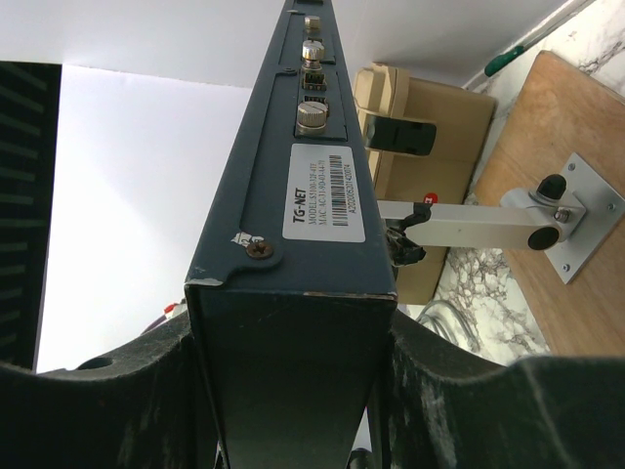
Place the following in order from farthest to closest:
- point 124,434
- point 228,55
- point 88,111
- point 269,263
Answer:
point 88,111, point 228,55, point 269,263, point 124,434

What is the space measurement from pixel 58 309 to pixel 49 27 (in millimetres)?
656

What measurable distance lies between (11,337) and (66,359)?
2447 millimetres

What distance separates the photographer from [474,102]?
1.979 ft

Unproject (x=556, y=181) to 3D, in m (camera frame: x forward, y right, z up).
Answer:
(0.361, 0.230, 0.053)

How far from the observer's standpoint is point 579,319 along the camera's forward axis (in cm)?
36.2

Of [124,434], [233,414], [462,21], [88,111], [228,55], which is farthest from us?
[88,111]

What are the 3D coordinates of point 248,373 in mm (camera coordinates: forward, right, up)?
(96, -17, -34)

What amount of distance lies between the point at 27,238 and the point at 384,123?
3062 millimetres

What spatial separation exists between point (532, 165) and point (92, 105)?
97.8cm

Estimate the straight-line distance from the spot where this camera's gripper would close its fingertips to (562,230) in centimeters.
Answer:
34.0

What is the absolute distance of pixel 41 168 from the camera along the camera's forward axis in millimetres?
2685

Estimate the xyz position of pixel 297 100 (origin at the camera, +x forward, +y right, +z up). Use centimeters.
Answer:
(15.9, -0.8, 5.7)

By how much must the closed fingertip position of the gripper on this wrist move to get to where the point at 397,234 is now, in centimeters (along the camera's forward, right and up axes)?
(17.6, 7.6, 2.2)

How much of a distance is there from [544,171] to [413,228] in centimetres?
22.9

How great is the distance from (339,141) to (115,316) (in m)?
1.024

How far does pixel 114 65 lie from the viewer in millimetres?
910

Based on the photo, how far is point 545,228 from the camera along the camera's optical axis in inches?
13.48

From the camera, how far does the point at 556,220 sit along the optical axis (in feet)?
1.179

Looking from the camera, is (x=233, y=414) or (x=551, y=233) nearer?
(x=233, y=414)

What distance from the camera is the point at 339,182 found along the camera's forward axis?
11.5 centimetres

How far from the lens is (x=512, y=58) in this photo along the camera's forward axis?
22.94 inches

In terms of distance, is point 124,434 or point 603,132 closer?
point 124,434

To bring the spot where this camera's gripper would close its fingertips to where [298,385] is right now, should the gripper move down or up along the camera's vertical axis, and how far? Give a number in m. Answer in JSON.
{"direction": "down", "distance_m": 0.019}

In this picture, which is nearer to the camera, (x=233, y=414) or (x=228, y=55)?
(x=233, y=414)

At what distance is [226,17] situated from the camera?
2.119 ft

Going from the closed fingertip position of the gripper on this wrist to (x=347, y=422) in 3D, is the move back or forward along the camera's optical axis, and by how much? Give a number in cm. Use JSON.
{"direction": "back", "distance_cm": 3.6}
